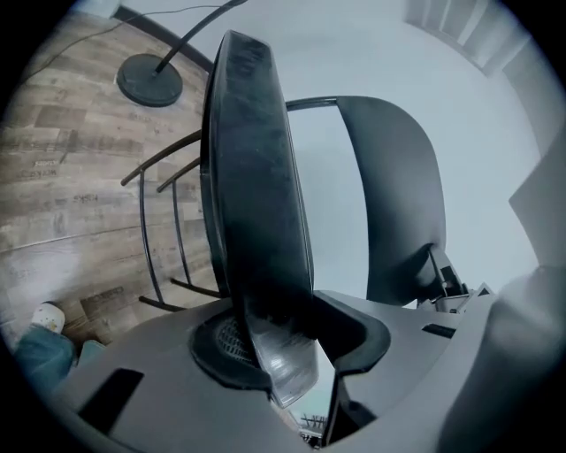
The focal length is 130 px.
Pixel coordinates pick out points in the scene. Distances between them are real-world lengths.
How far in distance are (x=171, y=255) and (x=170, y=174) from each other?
1.314ft

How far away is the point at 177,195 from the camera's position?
0.571 metres

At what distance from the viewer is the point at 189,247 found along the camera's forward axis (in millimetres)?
616

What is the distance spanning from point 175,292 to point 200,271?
17.6 cm

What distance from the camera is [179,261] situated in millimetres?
550

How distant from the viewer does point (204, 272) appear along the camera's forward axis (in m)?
0.673

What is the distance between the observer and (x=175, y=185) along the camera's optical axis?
0.558 m

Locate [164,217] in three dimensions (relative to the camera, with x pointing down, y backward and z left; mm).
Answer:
(-46, -503, 572)

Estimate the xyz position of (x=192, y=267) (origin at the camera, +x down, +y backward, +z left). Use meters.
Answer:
(0.216, -0.610, 0.493)

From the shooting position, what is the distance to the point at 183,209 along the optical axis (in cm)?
60.1

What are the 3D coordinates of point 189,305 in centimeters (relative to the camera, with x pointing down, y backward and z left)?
(40.9, -54.8, 49.6)

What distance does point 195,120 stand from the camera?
2.069 ft

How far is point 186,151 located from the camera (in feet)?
1.969

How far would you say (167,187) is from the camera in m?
0.519
